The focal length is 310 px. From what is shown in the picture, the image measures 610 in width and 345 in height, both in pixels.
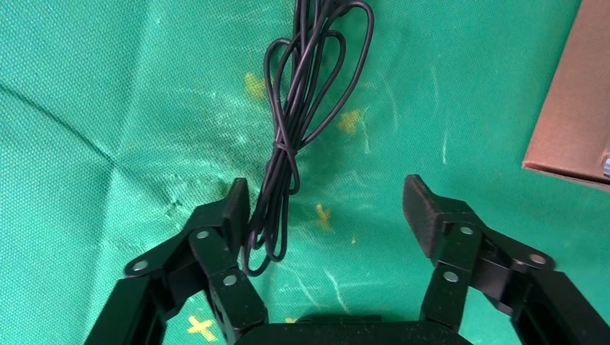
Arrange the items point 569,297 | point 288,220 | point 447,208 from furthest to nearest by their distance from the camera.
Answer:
point 288,220
point 447,208
point 569,297

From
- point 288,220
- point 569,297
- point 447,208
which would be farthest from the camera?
point 288,220

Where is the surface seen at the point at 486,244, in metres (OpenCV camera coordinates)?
(0.063, 0.024, 0.110)

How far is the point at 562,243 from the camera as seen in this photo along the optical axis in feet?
0.826

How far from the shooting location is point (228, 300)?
8.0cm

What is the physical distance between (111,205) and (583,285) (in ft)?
1.202

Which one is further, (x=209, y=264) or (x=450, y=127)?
(x=450, y=127)

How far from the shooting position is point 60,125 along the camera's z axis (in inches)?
5.51

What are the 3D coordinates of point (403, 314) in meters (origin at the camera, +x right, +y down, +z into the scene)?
(0.070, 0.101, 0.226)

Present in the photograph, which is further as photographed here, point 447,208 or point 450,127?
point 450,127

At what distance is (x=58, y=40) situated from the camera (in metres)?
0.132

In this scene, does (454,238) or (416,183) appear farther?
(416,183)

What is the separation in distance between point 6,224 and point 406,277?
227 millimetres

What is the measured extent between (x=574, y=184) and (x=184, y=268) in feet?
0.916

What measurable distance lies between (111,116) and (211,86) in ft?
0.158

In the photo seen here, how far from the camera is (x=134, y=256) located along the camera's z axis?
16.4 centimetres

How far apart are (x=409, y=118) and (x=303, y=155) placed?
68 mm

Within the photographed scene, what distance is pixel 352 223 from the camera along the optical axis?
195mm

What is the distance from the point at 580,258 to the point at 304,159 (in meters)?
0.259

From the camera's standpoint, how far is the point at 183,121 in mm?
154

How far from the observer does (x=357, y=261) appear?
0.203m

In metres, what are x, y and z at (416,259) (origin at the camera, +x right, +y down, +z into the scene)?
(0.075, 0.058, 0.216)

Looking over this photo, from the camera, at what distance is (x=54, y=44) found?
0.132 meters
